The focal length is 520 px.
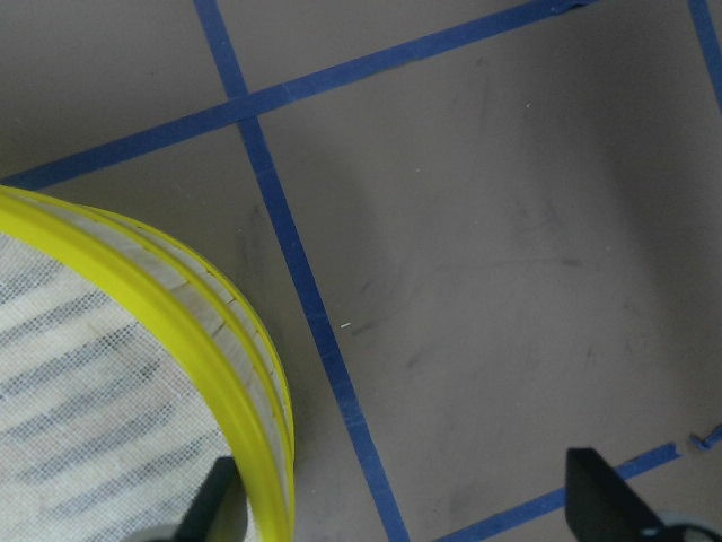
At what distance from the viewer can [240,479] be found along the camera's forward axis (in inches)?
5.31

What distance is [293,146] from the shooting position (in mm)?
248

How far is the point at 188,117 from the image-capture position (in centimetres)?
24.2

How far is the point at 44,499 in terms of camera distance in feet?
0.669

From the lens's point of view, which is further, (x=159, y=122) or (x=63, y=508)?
(x=159, y=122)

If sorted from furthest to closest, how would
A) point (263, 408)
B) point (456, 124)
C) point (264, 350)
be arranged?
point (456, 124) → point (264, 350) → point (263, 408)

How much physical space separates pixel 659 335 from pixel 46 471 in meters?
0.289

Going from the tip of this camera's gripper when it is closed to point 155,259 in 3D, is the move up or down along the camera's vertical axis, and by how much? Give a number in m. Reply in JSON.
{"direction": "up", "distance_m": 0.062}

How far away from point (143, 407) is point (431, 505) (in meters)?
0.149

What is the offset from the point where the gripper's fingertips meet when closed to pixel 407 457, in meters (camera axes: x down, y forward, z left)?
(0.035, 0.101, -0.009)

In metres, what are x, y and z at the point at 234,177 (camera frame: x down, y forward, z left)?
(-0.042, 0.246, 0.063)

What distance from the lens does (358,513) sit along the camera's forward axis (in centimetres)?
25.9

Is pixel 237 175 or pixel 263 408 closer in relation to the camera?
pixel 263 408

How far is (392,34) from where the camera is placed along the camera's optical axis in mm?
250

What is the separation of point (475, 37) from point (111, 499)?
26.0cm

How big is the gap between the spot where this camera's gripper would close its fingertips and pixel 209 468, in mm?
88

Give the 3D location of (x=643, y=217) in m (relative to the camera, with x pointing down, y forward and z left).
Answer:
(-0.026, 0.267, -0.141)

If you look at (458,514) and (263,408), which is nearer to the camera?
(263,408)

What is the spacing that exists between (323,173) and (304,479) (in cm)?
14.9

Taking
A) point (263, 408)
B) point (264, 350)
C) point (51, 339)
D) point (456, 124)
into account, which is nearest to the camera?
point (263, 408)

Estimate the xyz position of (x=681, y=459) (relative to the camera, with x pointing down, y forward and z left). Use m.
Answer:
(0.102, 0.275, -0.167)

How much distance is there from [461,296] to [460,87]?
0.102 metres

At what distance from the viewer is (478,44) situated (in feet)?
0.835

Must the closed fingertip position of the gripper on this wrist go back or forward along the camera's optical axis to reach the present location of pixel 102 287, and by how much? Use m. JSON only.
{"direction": "back", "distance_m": 0.031}

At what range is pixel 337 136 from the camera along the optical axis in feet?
0.819

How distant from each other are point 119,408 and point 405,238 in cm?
14.4

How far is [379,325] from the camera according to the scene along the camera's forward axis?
0.256 metres
